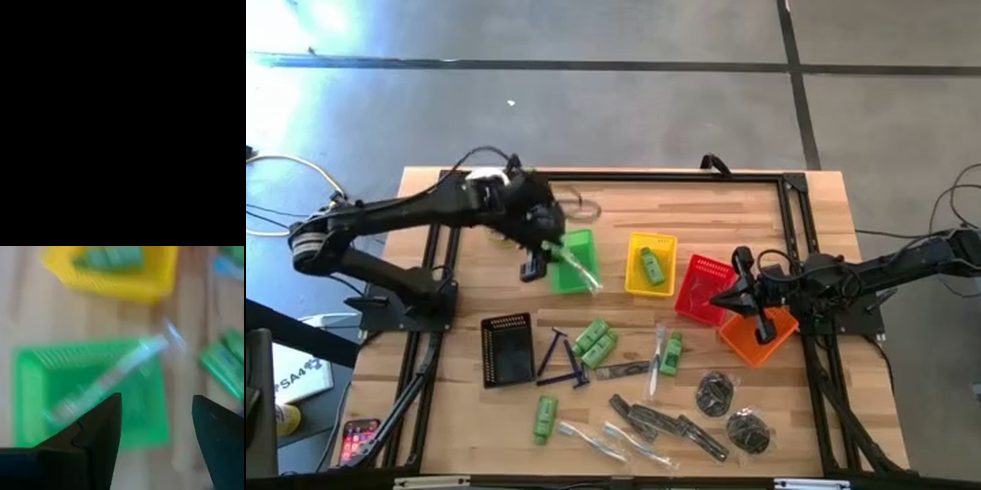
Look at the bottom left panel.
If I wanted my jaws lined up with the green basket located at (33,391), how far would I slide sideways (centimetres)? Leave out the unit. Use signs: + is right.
-12.0
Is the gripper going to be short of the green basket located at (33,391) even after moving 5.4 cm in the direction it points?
yes
